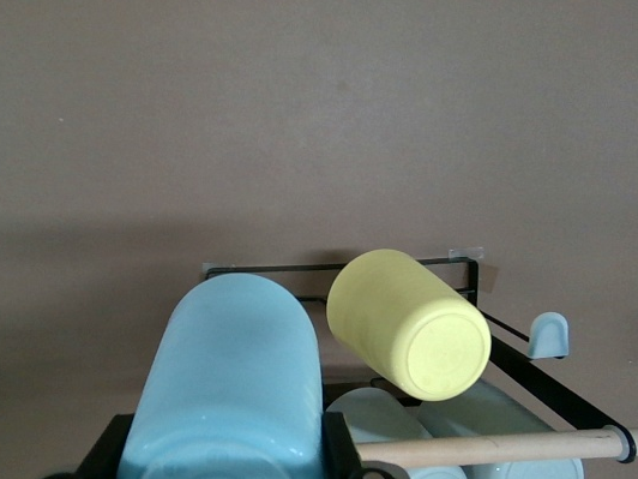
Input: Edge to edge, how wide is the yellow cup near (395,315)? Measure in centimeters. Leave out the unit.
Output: 6.3
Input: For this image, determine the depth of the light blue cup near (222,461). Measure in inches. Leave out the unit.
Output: 4.5
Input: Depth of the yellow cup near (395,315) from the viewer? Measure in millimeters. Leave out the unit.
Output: 242
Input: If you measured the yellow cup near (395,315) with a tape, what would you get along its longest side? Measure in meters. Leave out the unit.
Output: 0.102
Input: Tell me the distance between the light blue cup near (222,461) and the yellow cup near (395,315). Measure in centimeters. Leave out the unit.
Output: 15.2
